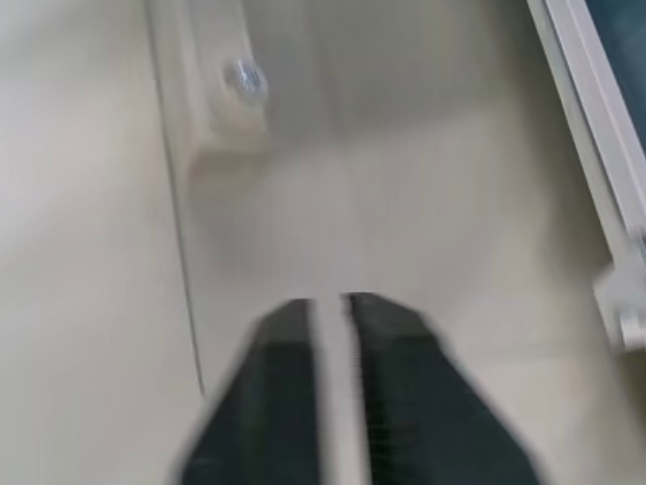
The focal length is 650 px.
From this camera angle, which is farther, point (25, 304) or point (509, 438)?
point (25, 304)

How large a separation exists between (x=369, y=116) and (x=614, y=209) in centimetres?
8.6

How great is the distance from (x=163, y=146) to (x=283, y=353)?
124mm

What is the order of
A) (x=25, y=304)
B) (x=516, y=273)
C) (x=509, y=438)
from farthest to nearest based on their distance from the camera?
(x=516, y=273)
(x=25, y=304)
(x=509, y=438)

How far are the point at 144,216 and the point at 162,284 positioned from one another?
20mm

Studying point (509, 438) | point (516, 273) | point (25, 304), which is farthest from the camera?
point (516, 273)

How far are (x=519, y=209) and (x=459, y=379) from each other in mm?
174

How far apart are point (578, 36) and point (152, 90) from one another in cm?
12.8

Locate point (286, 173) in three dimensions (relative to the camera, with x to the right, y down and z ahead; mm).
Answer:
(-12, -21, 202)

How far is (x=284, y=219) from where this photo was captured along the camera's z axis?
195 mm

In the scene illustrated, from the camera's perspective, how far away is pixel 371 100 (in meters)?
0.231

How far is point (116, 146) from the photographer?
7.15 inches

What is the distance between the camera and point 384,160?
0.729 ft

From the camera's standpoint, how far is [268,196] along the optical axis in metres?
0.196

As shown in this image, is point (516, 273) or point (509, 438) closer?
point (509, 438)

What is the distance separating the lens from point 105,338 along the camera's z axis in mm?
158

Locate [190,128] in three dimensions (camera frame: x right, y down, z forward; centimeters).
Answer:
(-3.7, -3.2, 18.0)

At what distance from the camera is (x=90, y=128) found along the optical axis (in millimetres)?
180

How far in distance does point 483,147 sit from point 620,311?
0.081 metres

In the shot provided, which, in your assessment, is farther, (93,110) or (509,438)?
(93,110)

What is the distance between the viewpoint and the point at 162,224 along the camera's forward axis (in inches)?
7.00

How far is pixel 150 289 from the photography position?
0.554 ft

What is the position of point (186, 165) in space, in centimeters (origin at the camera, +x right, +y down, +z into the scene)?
(-4.0, -2.2, 18.7)
